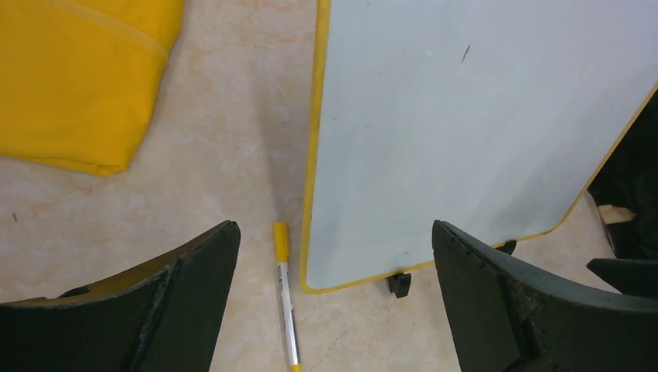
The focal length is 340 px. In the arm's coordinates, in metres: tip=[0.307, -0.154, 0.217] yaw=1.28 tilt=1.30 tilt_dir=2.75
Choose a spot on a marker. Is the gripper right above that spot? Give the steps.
Marker: pixel (282, 240)
Going straight down, the gripper lands at: (269, 285)
Gap right in the picture ≈ 0.007 m
Gap up in the picture ≈ 0.043 m
Picture right, in the arm's axes = (cos(yaw), sin(yaw)) = (cos(1.28), sin(1.28)) = (0.287, 0.958)
Picture up, in the arm's axes = (-sin(yaw), cos(yaw)) = (-0.958, 0.287)
Move = gap right × picture right + gap up × picture up = 0.007 × (0.287, 0.958) + 0.043 × (-0.958, 0.287) = (-0.039, 0.019) m
Goal = tip + move = (0.307, -0.154) + (-0.039, 0.019) = (0.268, -0.135) m
Distance to move = √((-0.039)² + 0.019²) = 0.043 m
Lined up (within 0.02 m)? 0.043 ≥ 0.02, so no
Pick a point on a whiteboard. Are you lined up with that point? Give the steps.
Whiteboard: pixel (480, 93)
Going straight down, the gripper lands at: (269, 285)
Gap right in the picture ≈ 0.123 m
Gap up in the picture ≈ 0.123 m
Picture right, in the arm's axes = (cos(yaw), sin(yaw)) = (cos(1.28), sin(1.28)) = (0.287, 0.958)
Picture up, in the arm's axes = (-sin(yaw), cos(yaw)) = (-0.958, 0.287)
Move = gap right × picture right + gap up × picture up = 0.123 × (0.287, 0.958) + 0.123 × (-0.958, 0.287) = (-0.083, 0.153) m
Goal = tip + move = (0.307, -0.154) + (-0.083, 0.153) = (0.224, -0.001) m
Distance to move = √((-0.083)² + 0.153²) = 0.174 m
Lined up (within 0.02 m)? 0.174 ≥ 0.02, so no
